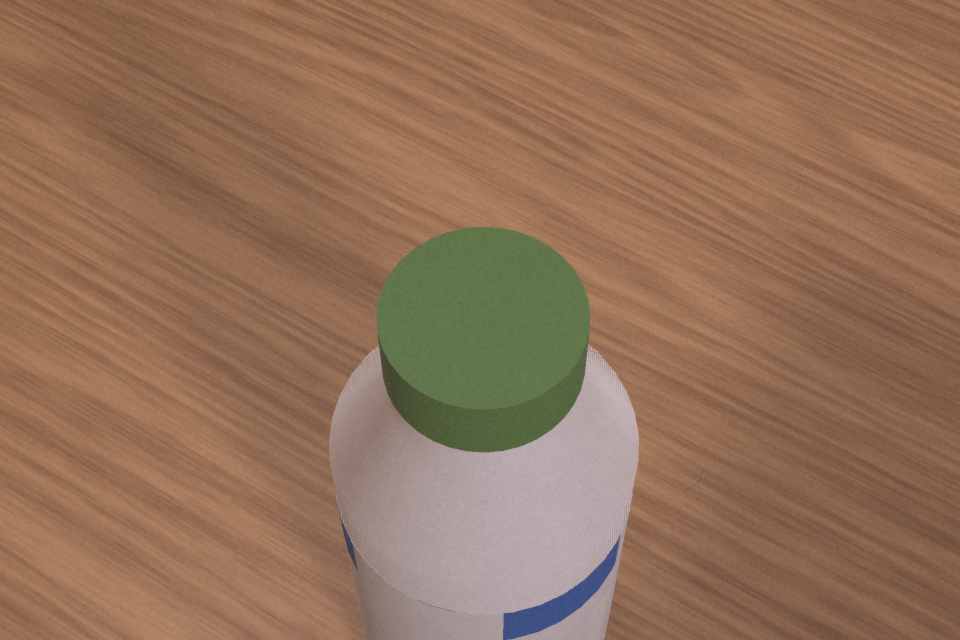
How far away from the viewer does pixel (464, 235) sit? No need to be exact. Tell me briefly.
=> It's roughly 22 centimetres from the lens.
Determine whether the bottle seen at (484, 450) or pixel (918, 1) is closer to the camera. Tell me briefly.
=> It looks like the bottle seen at (484, 450) is nearer.
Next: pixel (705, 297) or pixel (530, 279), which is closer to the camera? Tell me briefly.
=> The closer one is pixel (530, 279).
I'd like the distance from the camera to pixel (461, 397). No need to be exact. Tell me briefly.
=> Roughly 20 centimetres.
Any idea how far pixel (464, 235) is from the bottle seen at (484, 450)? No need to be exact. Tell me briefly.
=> 3 centimetres or so.
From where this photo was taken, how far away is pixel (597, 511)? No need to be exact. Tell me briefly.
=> That's 23 centimetres.
